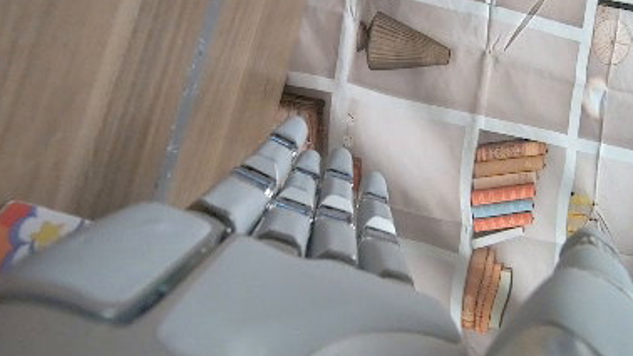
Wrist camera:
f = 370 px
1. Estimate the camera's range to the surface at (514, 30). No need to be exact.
20 inches
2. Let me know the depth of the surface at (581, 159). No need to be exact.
20 inches
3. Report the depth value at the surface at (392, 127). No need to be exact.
20 inches
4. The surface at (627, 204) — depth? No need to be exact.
19 inches
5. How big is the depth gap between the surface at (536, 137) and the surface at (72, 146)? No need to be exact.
13 inches
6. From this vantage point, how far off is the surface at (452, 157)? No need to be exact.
20 inches
